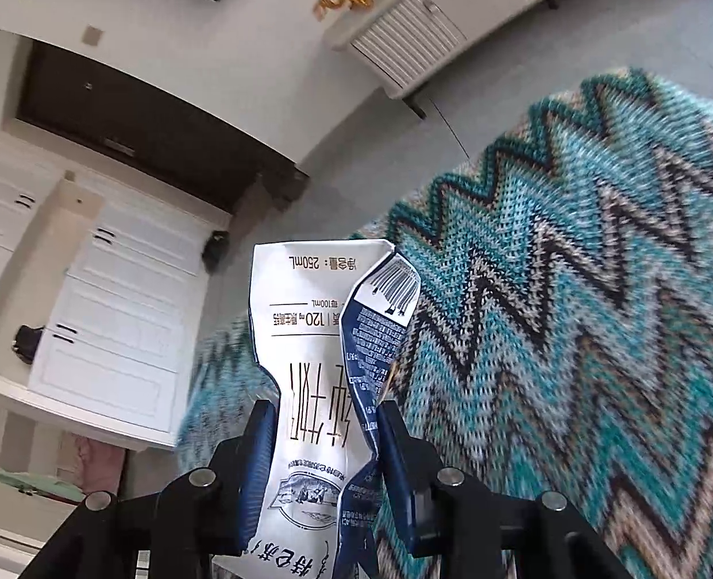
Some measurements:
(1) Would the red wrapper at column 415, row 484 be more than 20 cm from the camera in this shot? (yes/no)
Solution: not visible
(2) At which pixel can you see the crushed carton, and how far away, in centimetres?
Solution: column 320, row 381, 11 cm
